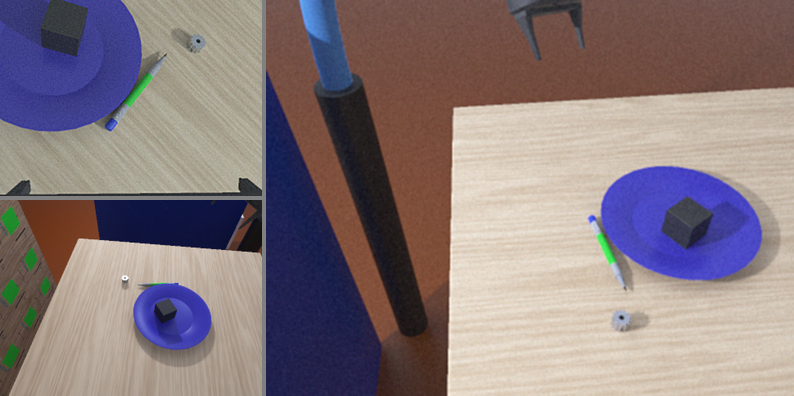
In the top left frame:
> Please tell me whether the gear located at [195, 44] or pixel [0, 102] is farther from the camera.
A: the gear located at [195, 44] B: pixel [0, 102]
A
> Compute the norm of the vector from the block located at [63, 26] to pixel [131, 59].
A: 0.259m B: 0.091m C: 0.153m
B
> What distance is the pen located at [134, 94] from the camera at?
A: 0.375m B: 0.227m
A
